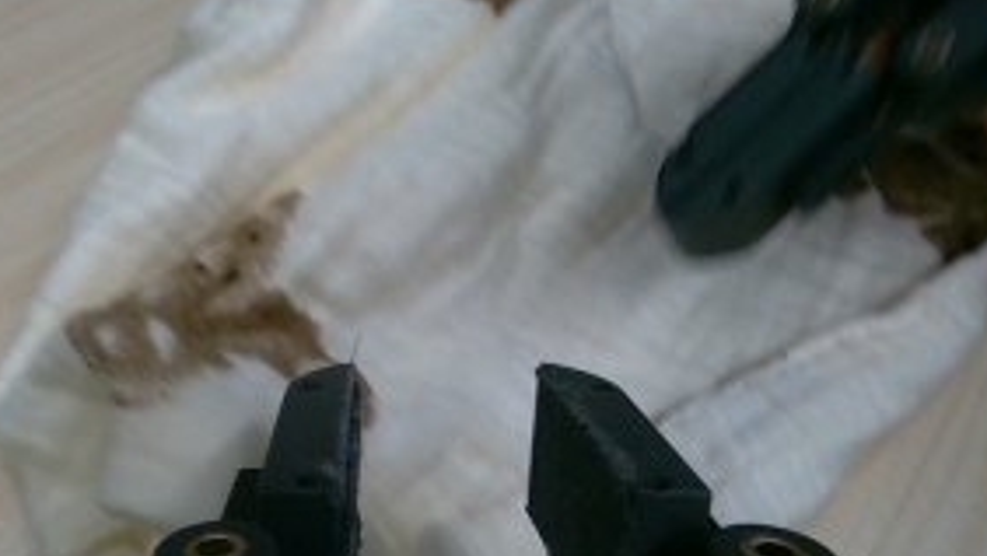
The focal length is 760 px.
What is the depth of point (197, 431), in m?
0.120
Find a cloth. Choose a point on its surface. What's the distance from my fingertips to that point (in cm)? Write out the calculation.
Where the fingertips would meet: pixel (446, 431), depth ≈ 11.4 cm
Cloth: pixel (372, 197), depth ≈ 17.0 cm
Forward = object depth − fingertip depth = 17.0 − 11.4 = 5.6 cm
Right of the fingertips ≈ -1.2 cm
Down from the fingertips ≈ -4.9 cm
Total distance = √(forward² + right² + down²) = √(5.6² + (-1.2)² + (-4.9)²) = 7.5 cm
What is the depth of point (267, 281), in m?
0.153
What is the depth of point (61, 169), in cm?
18.6
